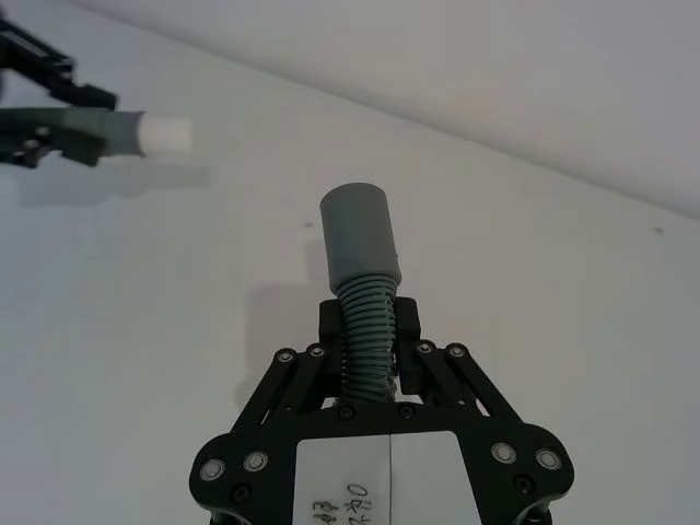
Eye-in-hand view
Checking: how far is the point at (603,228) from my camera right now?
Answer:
312 millimeters
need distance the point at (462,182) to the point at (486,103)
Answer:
65 millimeters
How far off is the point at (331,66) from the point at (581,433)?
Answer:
325 millimeters
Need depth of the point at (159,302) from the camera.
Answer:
252 millimeters
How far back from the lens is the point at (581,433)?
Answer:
219 millimeters
